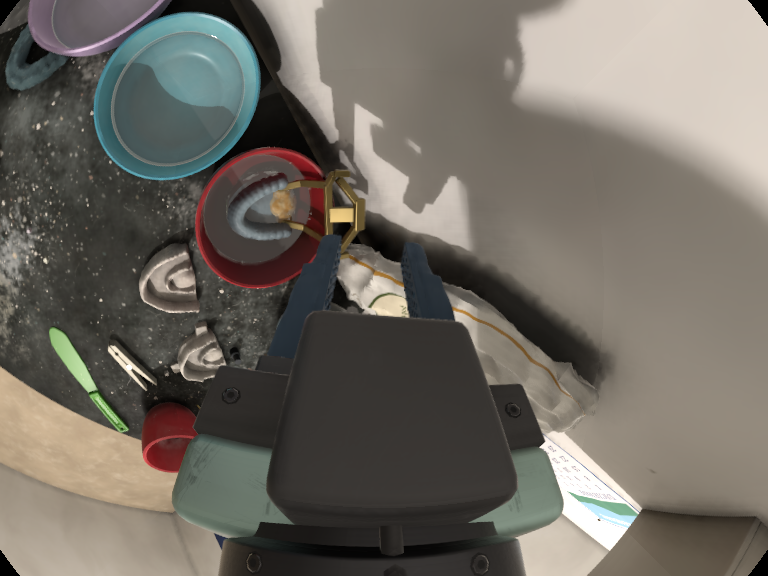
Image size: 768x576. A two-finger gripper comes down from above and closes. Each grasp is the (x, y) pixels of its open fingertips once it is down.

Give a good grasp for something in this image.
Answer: [[169, 232], [172, 316]]

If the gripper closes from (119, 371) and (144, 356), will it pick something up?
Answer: Yes

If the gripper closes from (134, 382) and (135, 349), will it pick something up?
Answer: No

